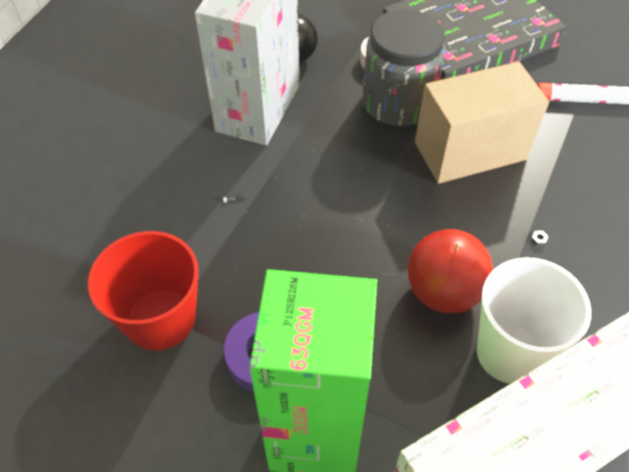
**What's the spatial distance between the jar @ 402,65 and the cup @ 147,287? Use mm. No need to be exact. Leave out the unit.**
334

**What distance separates the jar @ 402,65 from the camera? Use mm. No need to be exact. Leave out the unit.**
696

**So how far is the box @ 479,121 from the spot at pixel 460,295? Use mm. No need to be exact. Leave out the unit.**
180

**If I'm looking through this camera, how far away is the cup @ 147,287? Use mm. No need to be exact. Leave out the unit.**
636

